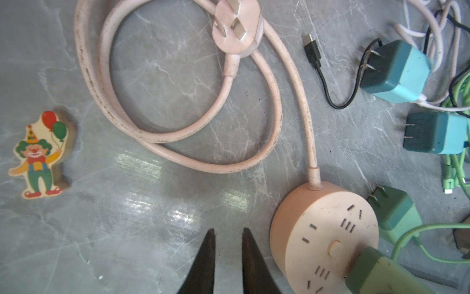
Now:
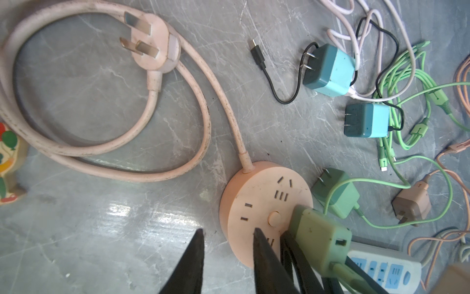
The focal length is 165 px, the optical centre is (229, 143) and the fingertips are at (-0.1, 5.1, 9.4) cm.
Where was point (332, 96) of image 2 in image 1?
[393, 103]
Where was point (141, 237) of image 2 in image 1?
[175, 245]
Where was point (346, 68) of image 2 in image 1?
[421, 70]
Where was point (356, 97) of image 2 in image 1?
[424, 105]
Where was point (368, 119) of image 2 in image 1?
[440, 132]
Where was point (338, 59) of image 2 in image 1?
[411, 59]
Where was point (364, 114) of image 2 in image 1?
[436, 126]
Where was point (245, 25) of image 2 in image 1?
[300, 18]
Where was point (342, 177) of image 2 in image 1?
[403, 200]
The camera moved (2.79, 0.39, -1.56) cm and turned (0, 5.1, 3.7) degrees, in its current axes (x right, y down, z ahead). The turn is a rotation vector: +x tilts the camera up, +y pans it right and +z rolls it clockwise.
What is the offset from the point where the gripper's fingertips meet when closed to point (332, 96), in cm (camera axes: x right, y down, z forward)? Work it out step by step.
In image 1: (393, 103)
Lens distortion: small
Without the rotation = (393, 103) rotated by (0, -5.1, -3.7) degrees = (364, 97)
Disparity in x = 364 - 332 = 32 px
Pixels from centre = 364 - 229 = 135 px
Depth = (focal length × move right - pixels from centre × move ahead) / disparity = (165 × 2.79 - 135 × (-1.56)) / 32 = (460.35 - (-210.6)) / 32 = 670.95 / 32 = 21.0 cm
Right of the camera ≈ 13.3 cm
Down from the camera ≈ -5.6 cm
Offset = (right, down, depth) - fingertips = (13.3, -5.6, 21.0) - (-0.1, 5.1, 9.4) = (13.4, -10.7, 11.6) cm
Between the fingers? no
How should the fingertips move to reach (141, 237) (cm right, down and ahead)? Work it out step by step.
In image 1: (175, 245)
Lens distortion: small
Without the rotation = (175, 245) rotated by (0, -5.1, -3.7) degrees = (165, 252)
Disparity in x = 165 - 141 = 24 px
Pixels from centre = 165 - 229 = -64 px
Depth = (focal length × move right - pixels from centre × move ahead) / disparity = (165 × 2.79 - (-64) × (-1.56)) / 24 = (460.35 - 99.84) / 24 = 360.51 / 24 = 15.0 cm
Right of the camera ≈ -7.9 cm
Down from the camera ≈ 7.9 cm
Offset = (right, down, depth) - fingertips = (-7.9, 7.9, 15.0) - (-0.1, 5.1, 9.4) = (-7.8, 2.8, 5.6) cm
Between the fingers? no
